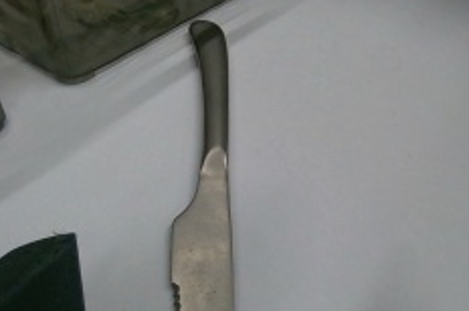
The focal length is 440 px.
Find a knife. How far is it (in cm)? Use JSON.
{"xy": [201, 239], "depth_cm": 15.5}
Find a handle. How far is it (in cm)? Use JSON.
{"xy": [207, 35], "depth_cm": 23.4}
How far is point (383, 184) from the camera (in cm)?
18.5
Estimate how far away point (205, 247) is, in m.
0.15
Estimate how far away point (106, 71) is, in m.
0.21
